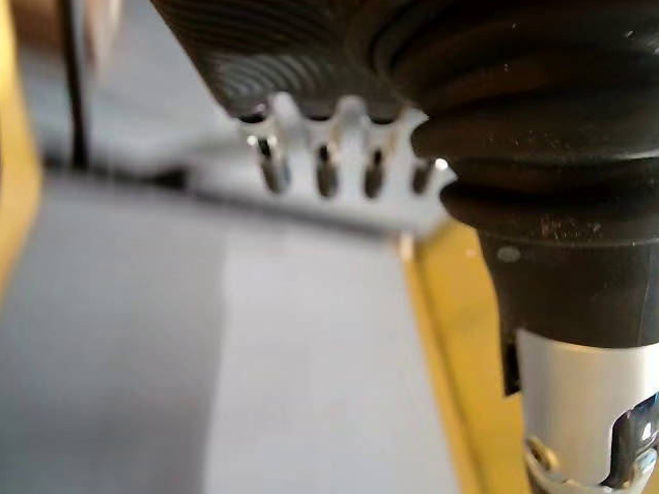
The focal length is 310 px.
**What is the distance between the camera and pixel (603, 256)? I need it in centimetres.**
5.9

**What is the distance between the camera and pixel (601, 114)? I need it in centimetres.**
4.2

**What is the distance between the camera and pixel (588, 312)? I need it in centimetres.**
6.4

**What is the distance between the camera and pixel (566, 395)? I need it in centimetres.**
7.3

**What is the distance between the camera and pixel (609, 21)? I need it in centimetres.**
4.7

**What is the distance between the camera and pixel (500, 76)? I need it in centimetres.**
4.8

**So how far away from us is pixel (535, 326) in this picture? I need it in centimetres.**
7.5

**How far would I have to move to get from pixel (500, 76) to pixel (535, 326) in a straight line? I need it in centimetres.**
5.8

